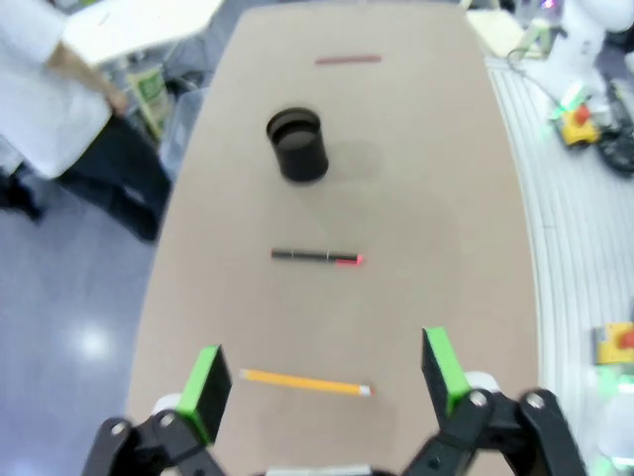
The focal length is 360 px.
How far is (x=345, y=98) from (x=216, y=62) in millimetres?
1971

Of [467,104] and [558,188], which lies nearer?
[467,104]

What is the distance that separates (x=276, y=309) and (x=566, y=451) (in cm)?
45.5

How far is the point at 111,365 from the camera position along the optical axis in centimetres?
147.2

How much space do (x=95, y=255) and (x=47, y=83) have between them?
1.26 meters

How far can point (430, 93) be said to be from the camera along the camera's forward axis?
24.87 inches

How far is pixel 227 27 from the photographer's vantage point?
93.98 inches

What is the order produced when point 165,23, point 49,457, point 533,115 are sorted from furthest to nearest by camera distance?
point 49,457, point 165,23, point 533,115

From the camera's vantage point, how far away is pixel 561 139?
2.331 ft

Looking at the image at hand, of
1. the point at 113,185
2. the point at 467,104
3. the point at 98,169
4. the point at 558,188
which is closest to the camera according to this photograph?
the point at 467,104

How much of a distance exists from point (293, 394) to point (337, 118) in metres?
0.47

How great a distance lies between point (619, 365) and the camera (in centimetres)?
48.1

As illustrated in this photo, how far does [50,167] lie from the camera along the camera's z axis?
0.87 m

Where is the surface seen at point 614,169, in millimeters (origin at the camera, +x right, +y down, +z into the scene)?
(708, -184, 639)

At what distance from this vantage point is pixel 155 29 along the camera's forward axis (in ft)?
2.94

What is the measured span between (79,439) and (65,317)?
0.67 metres

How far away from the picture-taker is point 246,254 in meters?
0.54

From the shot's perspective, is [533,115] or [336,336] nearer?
[336,336]

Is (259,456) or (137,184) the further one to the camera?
(137,184)

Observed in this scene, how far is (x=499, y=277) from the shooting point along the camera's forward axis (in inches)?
18.86

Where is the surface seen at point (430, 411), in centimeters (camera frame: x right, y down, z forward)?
(14.5, 21.6, 42.2)

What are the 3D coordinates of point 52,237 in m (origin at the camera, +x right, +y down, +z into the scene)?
(-1.679, -0.051, 1.819)

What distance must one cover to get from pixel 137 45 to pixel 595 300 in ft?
4.44
